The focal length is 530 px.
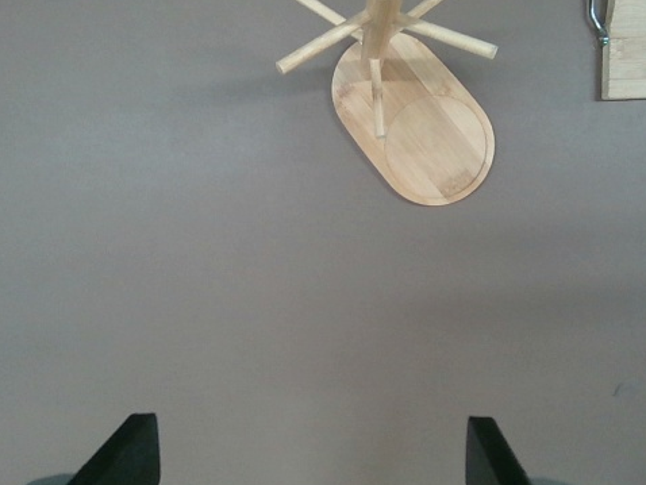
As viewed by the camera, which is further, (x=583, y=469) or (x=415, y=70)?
(x=583, y=469)

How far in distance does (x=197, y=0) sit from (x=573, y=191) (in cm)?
49.5

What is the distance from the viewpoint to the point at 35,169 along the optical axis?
645 mm

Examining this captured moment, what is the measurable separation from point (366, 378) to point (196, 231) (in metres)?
0.280

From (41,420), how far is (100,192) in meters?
0.310

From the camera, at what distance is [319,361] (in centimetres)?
65.8

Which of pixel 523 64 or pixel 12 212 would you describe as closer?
pixel 523 64

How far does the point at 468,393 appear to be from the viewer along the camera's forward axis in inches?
25.76

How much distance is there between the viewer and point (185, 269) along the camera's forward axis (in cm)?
65.1

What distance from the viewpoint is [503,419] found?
0.656 metres

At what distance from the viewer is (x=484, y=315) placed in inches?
25.22

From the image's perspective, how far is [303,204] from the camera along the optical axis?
635mm

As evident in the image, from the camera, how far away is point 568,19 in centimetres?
59.2

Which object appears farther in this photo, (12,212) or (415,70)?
(12,212)

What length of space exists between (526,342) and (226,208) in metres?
0.406

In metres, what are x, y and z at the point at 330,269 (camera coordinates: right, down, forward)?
(0.009, 0.033, 0.643)

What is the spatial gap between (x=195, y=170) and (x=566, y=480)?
61.6 centimetres

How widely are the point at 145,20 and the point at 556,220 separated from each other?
54.0 centimetres

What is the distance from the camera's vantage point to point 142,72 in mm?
624

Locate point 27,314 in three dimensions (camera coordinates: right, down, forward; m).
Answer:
(-0.371, 0.090, 0.668)

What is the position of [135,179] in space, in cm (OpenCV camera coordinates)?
(-22.5, -7.6, 64.0)
